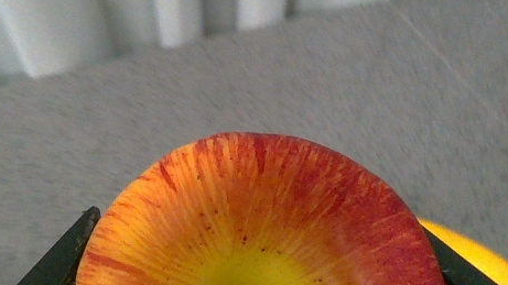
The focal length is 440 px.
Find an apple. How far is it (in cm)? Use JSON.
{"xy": [258, 259], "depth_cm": 6.7}
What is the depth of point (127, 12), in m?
0.386
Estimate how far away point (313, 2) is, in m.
0.428
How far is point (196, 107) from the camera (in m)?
0.346
